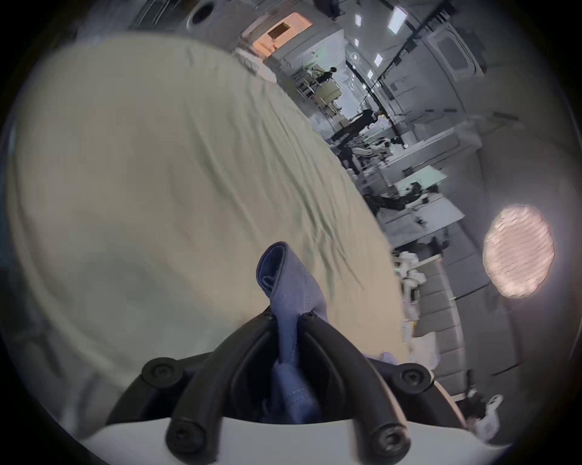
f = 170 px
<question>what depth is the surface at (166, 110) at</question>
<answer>0.188 m.</answer>
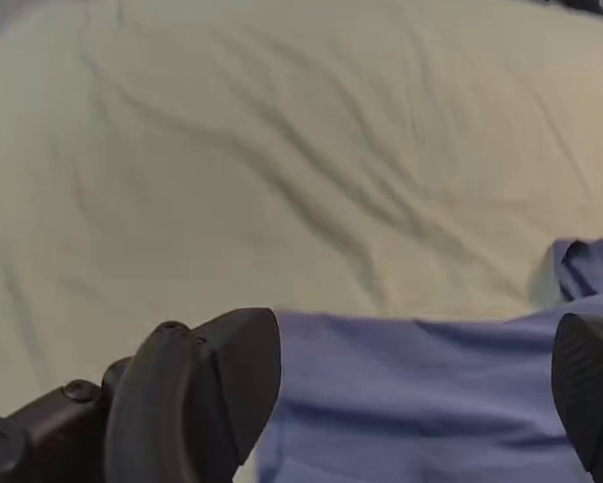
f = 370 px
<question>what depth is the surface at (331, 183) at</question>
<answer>0.318 m.</answer>
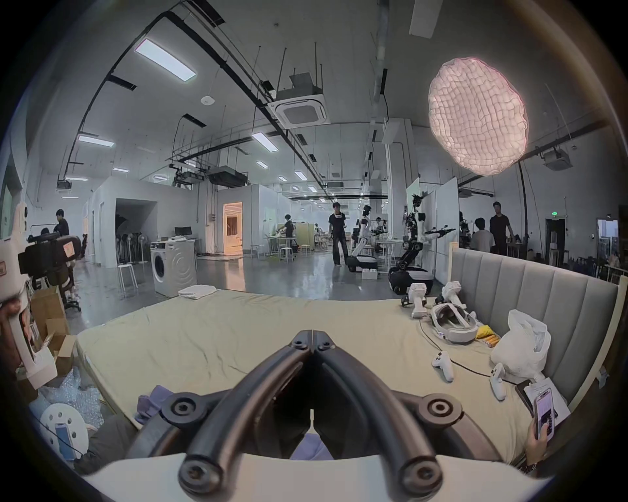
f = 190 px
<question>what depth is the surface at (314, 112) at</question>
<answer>2.883 m.</answer>
